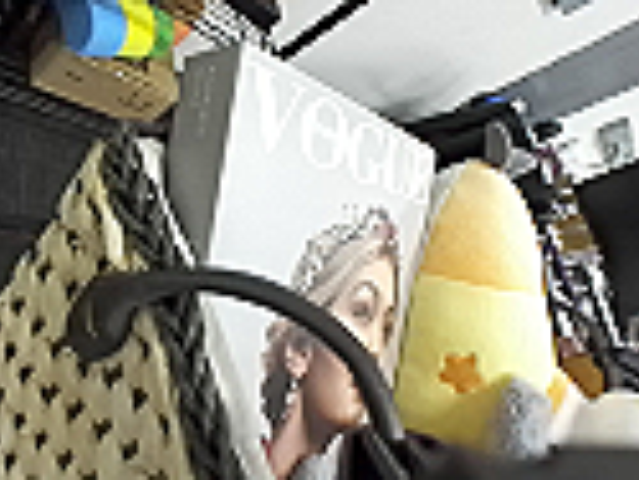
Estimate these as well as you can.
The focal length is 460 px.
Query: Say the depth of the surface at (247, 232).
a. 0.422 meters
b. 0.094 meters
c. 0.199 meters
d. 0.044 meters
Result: c.
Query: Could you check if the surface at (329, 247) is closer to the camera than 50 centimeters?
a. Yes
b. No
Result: a.
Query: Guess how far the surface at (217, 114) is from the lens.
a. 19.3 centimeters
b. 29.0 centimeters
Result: a.
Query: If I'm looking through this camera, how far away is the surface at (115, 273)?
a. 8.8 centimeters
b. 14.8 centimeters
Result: b.
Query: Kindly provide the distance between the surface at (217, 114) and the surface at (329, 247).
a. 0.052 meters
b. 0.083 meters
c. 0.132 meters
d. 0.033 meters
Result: b.
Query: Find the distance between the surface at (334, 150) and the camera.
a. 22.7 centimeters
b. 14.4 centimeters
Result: a.
